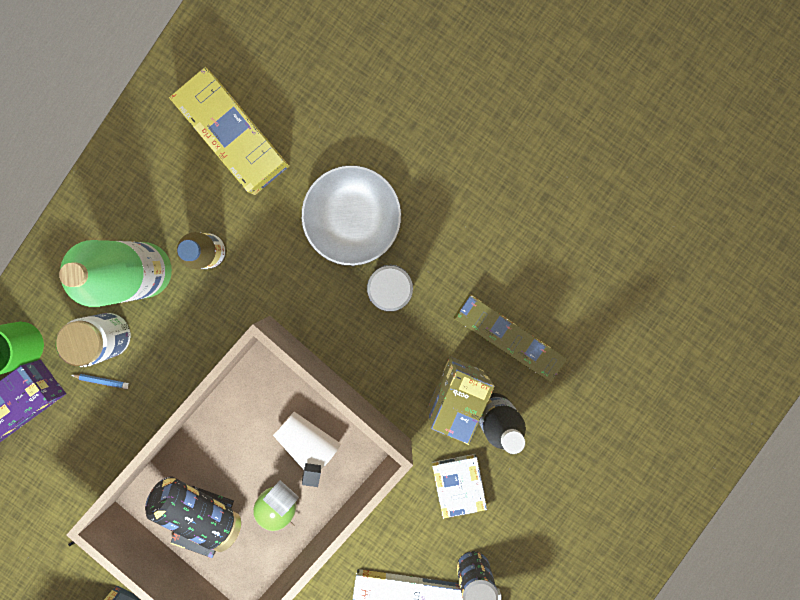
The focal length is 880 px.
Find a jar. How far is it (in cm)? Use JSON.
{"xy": [192, 514], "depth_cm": 128.3}
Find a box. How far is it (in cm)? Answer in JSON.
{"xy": [229, 131], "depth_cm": 131.3}
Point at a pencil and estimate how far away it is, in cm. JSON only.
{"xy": [102, 381], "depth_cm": 139.2}
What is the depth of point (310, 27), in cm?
137.3
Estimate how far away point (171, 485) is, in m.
1.278
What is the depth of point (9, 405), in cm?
132.5
